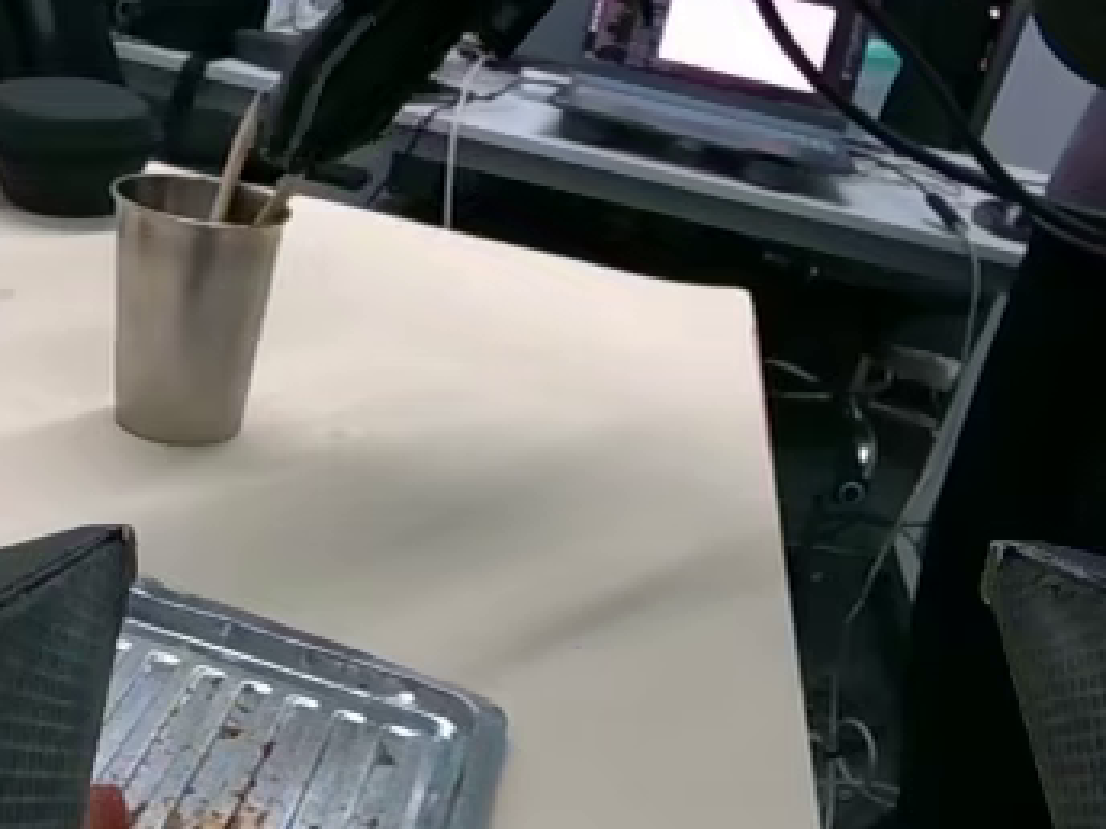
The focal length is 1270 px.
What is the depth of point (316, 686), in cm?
32.3
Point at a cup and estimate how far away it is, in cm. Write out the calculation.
Location: (194, 271)
Endpoints: (197, 178), (197, 445)
Size in the image = 445 - 178 = 267 px
Physical size ≈ 9.3 cm
Depth = focal length × physical size / size in the image = 1270 × 9.3 / 267 = 44.2 cm
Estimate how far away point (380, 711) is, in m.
0.321
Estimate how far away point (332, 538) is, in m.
0.409
